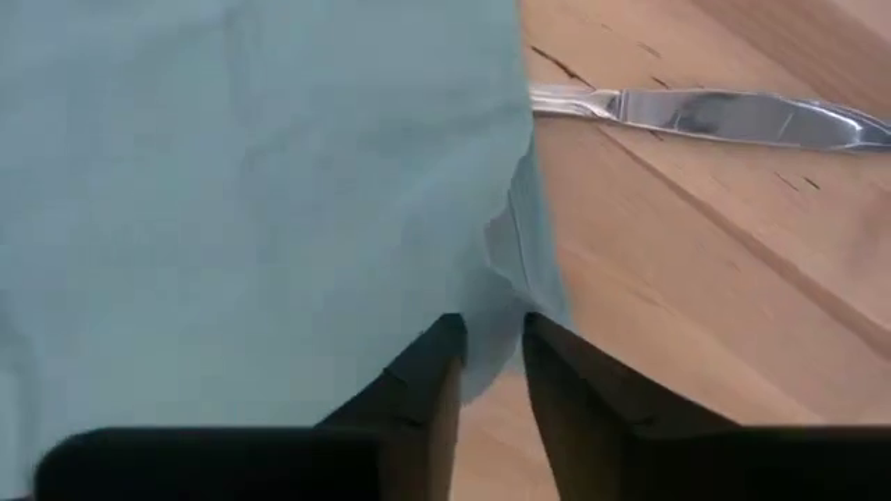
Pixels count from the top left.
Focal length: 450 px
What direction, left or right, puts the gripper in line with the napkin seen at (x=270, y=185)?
Left
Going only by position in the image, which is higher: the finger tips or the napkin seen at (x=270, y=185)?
The napkin seen at (x=270, y=185)
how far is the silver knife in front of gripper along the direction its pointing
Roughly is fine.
9 centimeters
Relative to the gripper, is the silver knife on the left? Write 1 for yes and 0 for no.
0
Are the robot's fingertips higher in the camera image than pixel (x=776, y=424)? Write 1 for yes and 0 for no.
1
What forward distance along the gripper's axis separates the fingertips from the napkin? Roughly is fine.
9 centimeters
